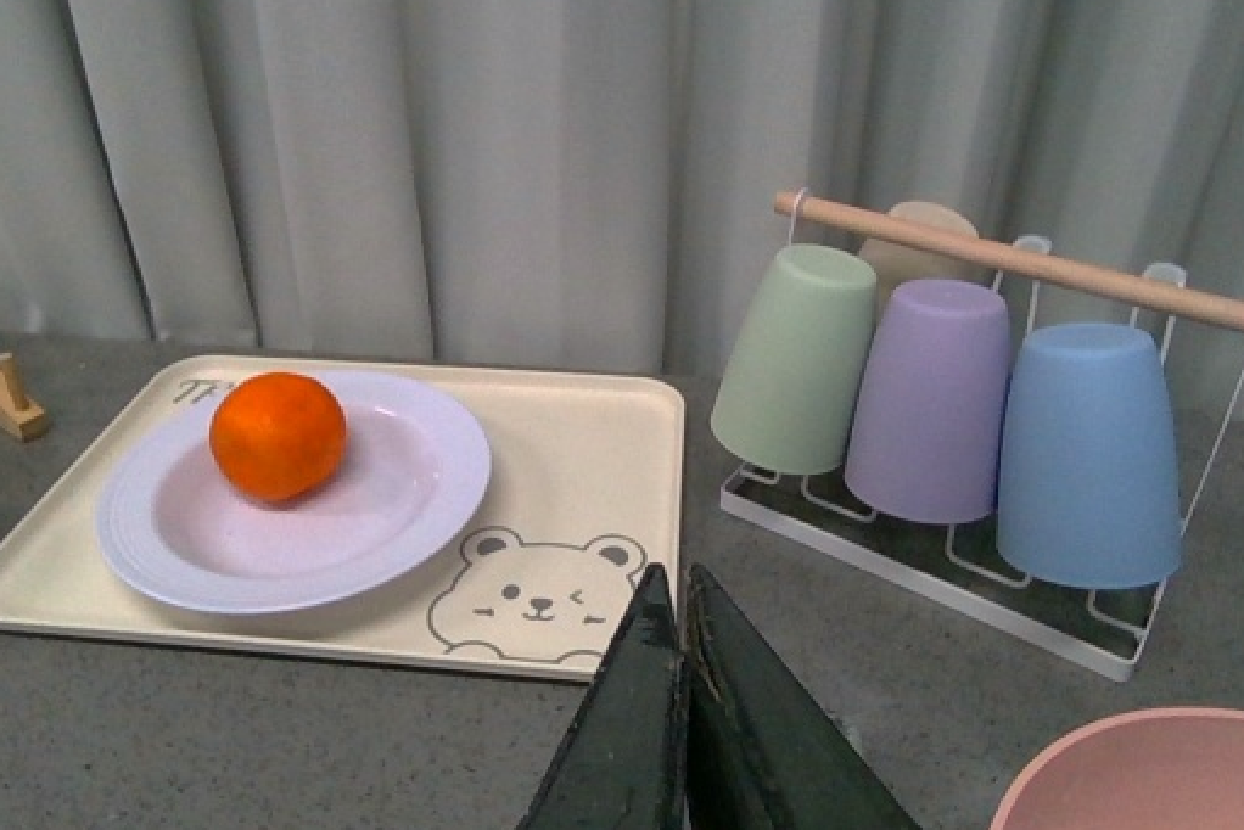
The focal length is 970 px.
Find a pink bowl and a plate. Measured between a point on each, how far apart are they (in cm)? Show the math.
Pink bowl: at (1216, 794), depth ≈ 33.0 cm
Plate: at (210, 551), depth ≈ 54.8 cm
Difference across the image ≈ 42.8 cm
Depth difference = 54.8 − 33.0 = 21.8 cm
Total distance = √(difference across the image² + depth difference²) = √(42.8² + 21.8²) = 48.0 cm
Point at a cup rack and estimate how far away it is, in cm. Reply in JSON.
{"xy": [1091, 626], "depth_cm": 48.1}
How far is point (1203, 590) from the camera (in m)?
0.52
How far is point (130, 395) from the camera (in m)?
0.70
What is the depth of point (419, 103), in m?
0.65
